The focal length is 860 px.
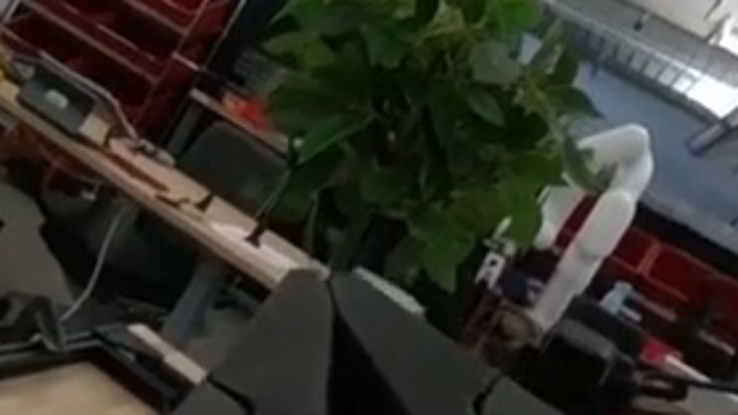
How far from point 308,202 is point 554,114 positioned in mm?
148

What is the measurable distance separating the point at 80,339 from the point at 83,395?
0.09m

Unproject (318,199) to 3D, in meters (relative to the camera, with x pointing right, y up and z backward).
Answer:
(-0.031, 0.005, -0.511)

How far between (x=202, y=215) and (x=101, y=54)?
3.28 metres

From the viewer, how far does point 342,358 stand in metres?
0.09

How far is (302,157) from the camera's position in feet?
1.59

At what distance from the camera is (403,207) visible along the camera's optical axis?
0.50 metres

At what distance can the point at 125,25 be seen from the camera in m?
5.29

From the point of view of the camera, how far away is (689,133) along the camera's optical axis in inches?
191.71

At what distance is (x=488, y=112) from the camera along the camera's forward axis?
0.48 meters

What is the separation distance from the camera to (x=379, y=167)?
501 mm

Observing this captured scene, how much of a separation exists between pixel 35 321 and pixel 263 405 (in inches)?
29.76

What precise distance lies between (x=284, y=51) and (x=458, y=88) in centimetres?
10.3

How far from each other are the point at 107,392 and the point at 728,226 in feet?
14.95

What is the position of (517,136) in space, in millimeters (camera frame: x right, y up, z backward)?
(81, 40, -494)

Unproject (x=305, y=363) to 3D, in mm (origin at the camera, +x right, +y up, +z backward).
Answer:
(-6, -14, -79)

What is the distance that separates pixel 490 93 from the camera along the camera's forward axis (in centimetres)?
48.0

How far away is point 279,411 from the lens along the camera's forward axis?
0.07 metres
